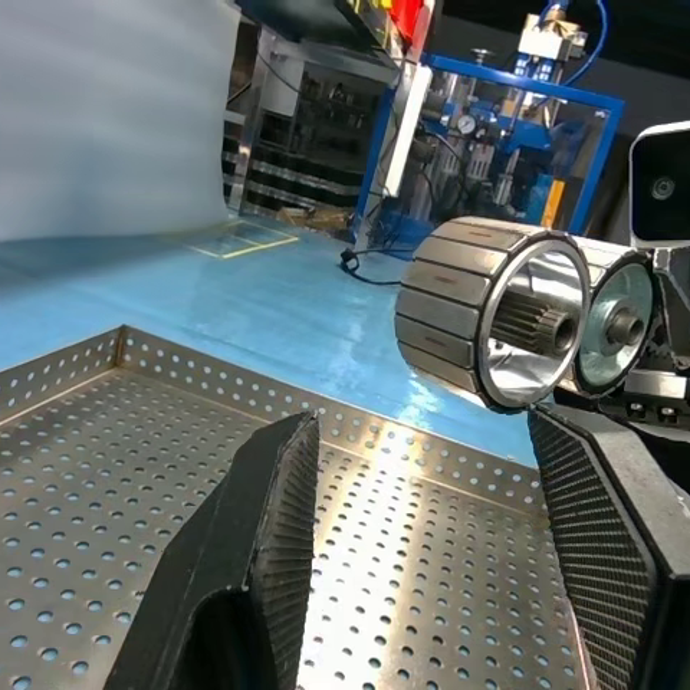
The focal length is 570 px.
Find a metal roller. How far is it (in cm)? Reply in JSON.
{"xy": [492, 305], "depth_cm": 13.9}
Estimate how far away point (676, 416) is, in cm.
22.0
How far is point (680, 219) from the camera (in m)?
0.197
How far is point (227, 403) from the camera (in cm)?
47.6
